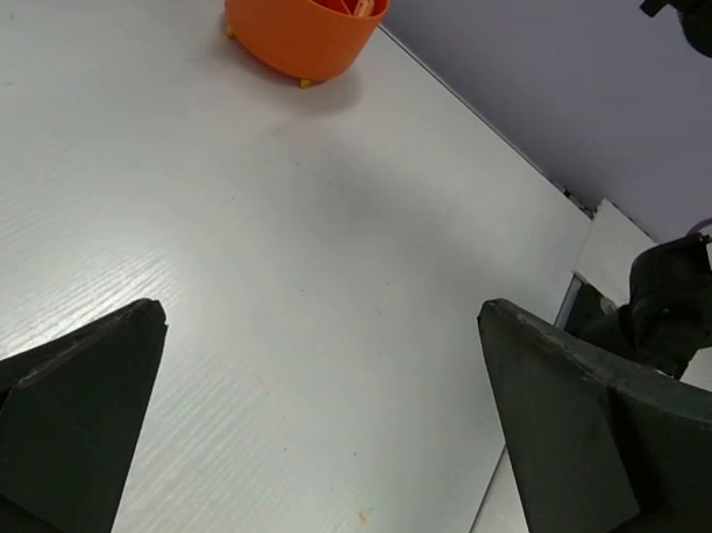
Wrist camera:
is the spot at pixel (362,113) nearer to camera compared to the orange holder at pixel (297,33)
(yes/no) No
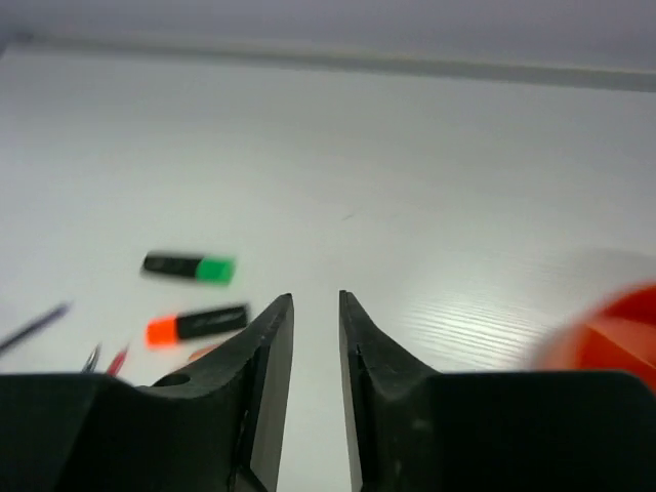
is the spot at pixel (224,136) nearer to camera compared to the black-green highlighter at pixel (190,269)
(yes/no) No
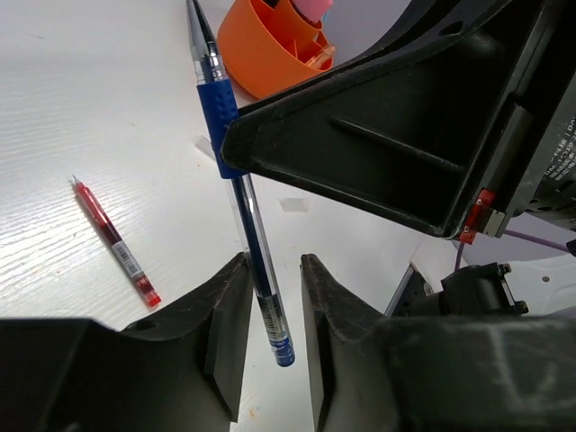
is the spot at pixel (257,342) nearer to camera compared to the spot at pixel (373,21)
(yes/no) Yes
